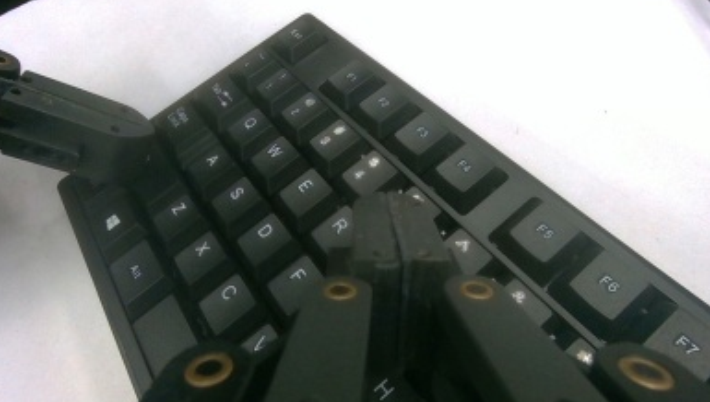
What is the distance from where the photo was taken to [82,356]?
13.4cm

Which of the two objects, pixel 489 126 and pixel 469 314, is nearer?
pixel 469 314

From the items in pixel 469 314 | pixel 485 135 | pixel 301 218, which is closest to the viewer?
pixel 469 314

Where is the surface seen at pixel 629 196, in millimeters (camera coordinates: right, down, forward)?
(91, -2, 133)

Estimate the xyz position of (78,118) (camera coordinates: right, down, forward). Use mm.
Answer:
(-87, -26, 124)

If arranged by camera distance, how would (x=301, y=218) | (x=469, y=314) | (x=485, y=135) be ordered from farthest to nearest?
(x=485, y=135) → (x=301, y=218) → (x=469, y=314)

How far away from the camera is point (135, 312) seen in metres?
0.12

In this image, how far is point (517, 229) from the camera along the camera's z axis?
0.11 metres

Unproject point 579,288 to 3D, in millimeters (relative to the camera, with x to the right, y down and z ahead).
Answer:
(55, 21, 99)

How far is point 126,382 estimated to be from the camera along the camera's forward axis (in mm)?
128

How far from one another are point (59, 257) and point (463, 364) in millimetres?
164

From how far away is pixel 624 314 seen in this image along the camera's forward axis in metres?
0.10

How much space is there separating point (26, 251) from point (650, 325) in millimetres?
212

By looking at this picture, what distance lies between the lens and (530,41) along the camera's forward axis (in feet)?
0.57

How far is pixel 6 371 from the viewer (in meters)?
0.14

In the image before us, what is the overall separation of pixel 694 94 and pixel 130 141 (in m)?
0.20

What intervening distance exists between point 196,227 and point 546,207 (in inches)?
4.19

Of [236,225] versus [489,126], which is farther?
[489,126]

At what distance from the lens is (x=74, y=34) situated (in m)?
0.24

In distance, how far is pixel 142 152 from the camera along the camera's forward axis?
0.14 meters

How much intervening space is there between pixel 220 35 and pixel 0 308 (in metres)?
0.16

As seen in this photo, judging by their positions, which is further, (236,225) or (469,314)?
(236,225)
